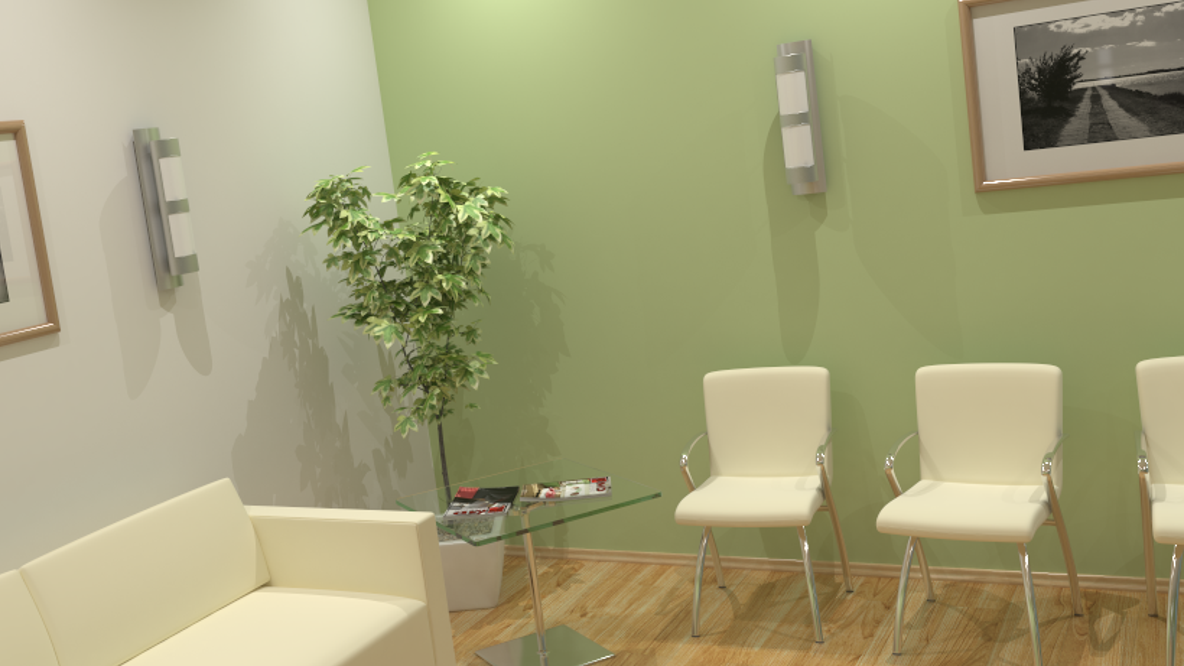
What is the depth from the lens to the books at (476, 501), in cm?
464.1
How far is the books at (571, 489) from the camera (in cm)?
465.1
